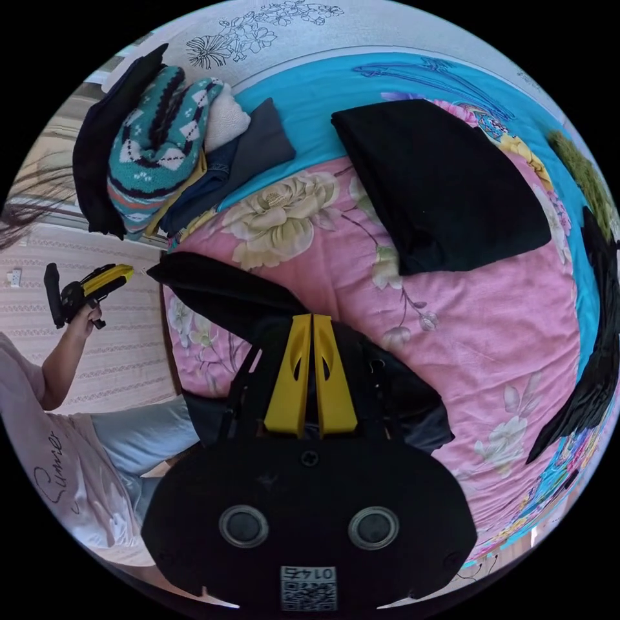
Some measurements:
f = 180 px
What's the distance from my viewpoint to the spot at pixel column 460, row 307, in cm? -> 17.8
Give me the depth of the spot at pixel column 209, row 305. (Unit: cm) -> 27.5
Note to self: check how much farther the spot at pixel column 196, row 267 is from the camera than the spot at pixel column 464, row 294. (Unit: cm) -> 11.6
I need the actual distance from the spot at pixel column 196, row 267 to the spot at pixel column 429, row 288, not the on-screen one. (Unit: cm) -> 37.9
